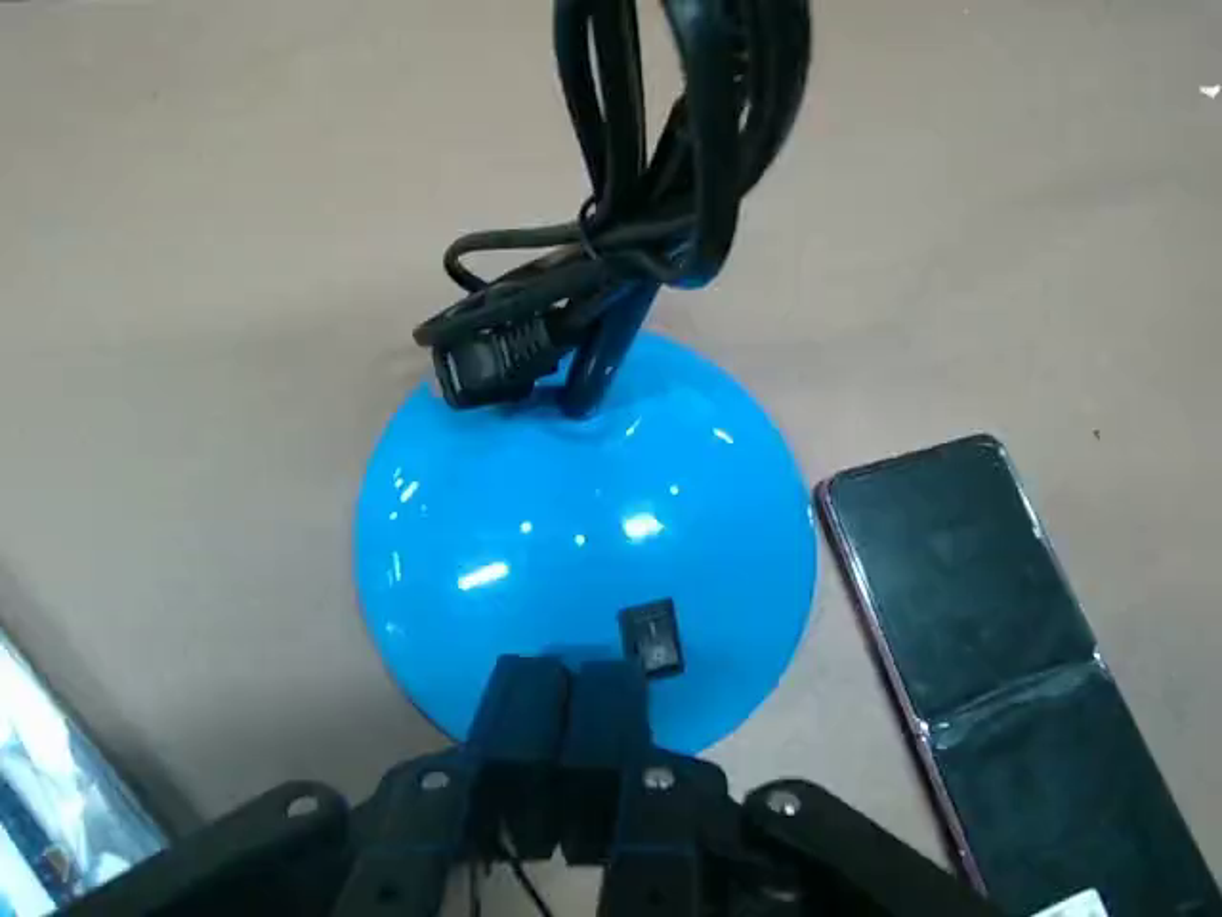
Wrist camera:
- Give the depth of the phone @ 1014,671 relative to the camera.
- 233 mm
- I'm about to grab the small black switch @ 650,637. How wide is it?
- 15 mm
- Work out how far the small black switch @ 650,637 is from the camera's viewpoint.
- 187 mm
